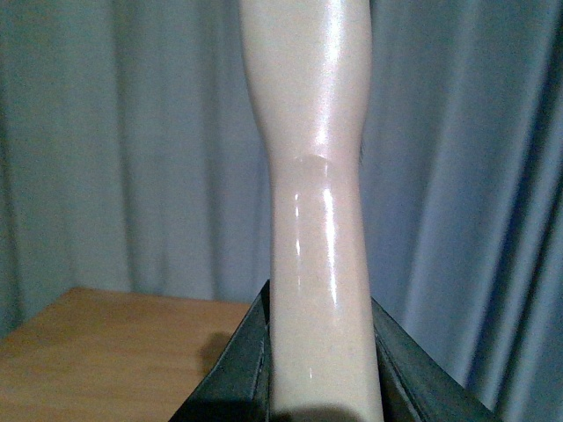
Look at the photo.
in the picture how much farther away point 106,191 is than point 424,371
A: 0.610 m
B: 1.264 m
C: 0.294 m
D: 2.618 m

A

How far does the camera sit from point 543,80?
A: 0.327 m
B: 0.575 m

B

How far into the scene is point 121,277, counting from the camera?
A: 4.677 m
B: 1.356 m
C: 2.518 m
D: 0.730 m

D

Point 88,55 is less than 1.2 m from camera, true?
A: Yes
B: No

A

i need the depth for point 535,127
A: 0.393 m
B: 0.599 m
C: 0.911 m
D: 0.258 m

B

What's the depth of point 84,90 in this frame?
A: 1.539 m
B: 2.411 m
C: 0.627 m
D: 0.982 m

C

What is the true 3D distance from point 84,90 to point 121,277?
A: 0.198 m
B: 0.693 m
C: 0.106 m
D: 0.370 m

D

